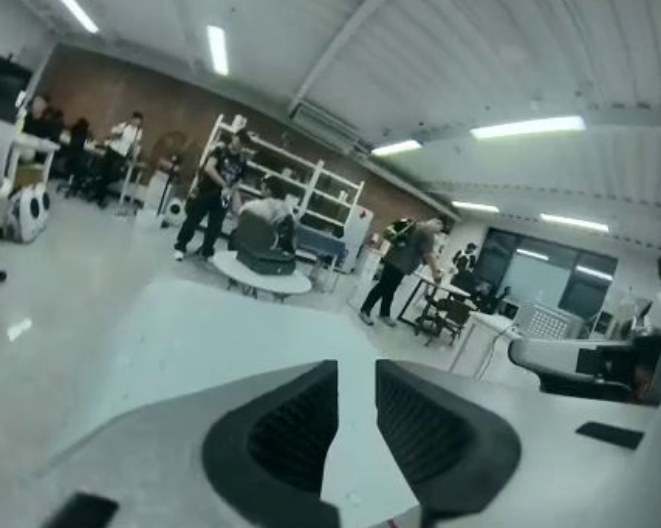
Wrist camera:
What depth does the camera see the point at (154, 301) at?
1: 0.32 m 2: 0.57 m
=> 2
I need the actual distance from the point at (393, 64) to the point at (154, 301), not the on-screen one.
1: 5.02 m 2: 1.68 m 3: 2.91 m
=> 3
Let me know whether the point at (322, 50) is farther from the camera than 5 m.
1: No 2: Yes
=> 1
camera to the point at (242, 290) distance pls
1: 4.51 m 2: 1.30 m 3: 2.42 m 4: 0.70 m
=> 3
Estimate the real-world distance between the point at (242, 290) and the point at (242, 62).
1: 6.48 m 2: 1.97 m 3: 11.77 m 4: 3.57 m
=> 4
